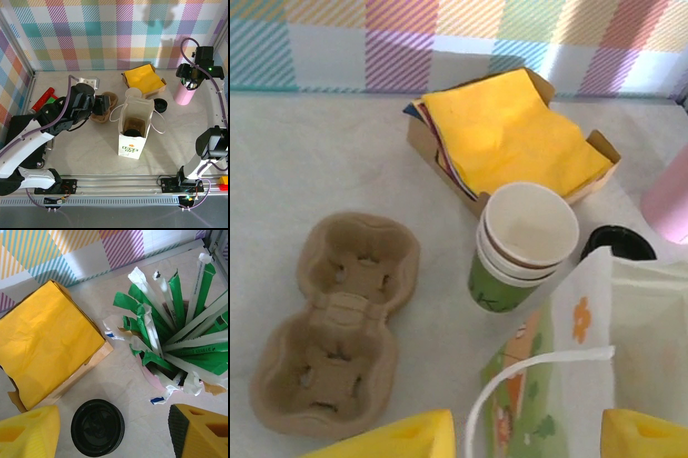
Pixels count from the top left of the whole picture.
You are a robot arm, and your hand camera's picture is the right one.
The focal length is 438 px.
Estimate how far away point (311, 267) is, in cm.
40.0
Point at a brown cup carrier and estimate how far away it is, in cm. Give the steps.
Position in the image: (336, 322)
Edges: (303, 434), (386, 217)
Size in pixels = √((386 - 303)² + (434 - 217)²) = 232 px
True size ≈ 21.3 cm
Depth = focal length · true size / size in pixels = 438 · 21.3 / 232 = 40.2 cm
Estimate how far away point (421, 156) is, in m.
0.570
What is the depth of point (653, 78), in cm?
79.2
